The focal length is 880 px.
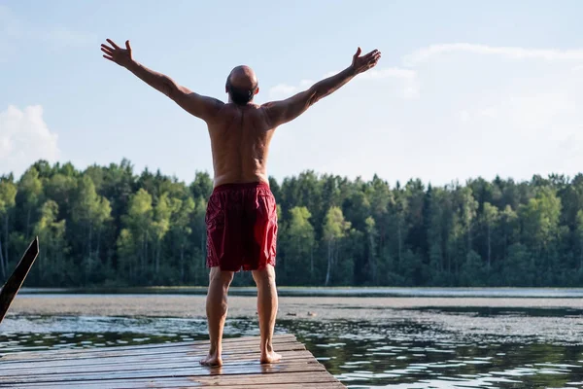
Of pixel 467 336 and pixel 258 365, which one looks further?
pixel 467 336

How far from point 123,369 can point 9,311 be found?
42136mm

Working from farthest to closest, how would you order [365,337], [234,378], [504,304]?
[504,304]
[365,337]
[234,378]

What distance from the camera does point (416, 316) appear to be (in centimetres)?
4169

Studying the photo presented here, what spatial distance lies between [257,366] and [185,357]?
96 cm

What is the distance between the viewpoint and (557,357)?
2342 cm

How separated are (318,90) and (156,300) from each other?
58.0 m

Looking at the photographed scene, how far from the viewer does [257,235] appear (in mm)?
6328

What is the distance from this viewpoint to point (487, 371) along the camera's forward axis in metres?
20.3

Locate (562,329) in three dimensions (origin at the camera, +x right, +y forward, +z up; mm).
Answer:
(10151, 32844, -5048)

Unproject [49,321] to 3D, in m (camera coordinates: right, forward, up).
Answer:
(-10.44, 37.72, -5.46)

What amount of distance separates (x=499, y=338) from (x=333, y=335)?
18.2 ft

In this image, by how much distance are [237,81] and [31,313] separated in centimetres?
4015

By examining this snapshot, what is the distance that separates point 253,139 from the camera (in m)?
6.45

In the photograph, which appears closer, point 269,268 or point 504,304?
point 269,268

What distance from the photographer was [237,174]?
6430 mm

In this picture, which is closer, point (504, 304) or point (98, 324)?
point (98, 324)

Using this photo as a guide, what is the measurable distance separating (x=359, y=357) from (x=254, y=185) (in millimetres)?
17453

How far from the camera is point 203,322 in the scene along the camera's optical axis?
37.0m

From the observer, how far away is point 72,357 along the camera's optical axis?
7.88m

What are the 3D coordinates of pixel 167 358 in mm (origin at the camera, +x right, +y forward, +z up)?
(-1039, 7340, -1372)

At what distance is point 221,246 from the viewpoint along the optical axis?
6.36 metres

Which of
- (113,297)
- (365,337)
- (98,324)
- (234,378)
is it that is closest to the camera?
(234,378)
